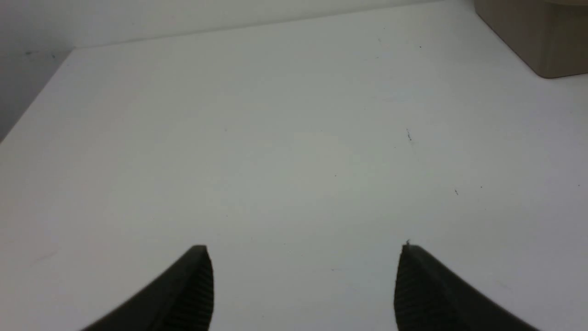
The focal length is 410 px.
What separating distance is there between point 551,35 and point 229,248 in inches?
12.73

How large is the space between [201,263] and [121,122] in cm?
36.0

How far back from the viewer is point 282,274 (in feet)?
0.88

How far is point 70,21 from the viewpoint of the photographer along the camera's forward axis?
0.54m

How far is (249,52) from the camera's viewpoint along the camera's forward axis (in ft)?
1.65

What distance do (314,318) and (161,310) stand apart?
0.18 meters

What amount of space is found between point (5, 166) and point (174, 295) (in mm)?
390

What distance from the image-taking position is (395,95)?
1.317 ft

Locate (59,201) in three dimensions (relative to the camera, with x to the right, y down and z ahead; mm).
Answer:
(-196, 25, 345)

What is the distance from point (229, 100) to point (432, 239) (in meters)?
0.25

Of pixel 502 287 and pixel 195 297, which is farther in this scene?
pixel 502 287

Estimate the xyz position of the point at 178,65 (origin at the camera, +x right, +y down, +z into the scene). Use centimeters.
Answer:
(-14.1, -12.6, 49.8)

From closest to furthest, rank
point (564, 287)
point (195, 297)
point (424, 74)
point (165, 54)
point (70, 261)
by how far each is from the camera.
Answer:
point (195, 297) → point (564, 287) → point (70, 261) → point (424, 74) → point (165, 54)

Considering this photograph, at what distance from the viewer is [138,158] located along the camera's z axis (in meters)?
0.38

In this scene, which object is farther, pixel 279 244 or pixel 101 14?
pixel 101 14

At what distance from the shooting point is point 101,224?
0.32 metres

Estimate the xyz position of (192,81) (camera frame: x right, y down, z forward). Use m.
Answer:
(-0.116, -0.100, 0.466)

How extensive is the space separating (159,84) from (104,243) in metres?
0.22

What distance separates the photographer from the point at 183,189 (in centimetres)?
33.9

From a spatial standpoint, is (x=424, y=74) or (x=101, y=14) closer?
(x=424, y=74)

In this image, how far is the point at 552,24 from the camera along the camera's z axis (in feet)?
1.15

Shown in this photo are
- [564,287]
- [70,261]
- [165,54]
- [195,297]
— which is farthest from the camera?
[165,54]

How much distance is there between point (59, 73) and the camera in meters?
0.52
